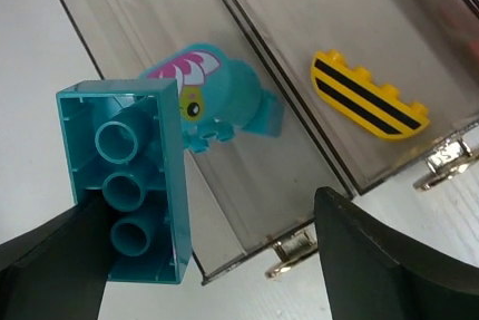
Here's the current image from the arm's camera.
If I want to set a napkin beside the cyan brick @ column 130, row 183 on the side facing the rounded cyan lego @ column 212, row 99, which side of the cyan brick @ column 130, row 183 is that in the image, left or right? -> Right.
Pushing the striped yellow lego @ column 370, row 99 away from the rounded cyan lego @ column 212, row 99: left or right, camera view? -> Right.
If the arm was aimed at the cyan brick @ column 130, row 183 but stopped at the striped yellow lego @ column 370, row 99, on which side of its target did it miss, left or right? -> Right.
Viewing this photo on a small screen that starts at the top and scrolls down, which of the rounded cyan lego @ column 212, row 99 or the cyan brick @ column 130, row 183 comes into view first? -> The rounded cyan lego.
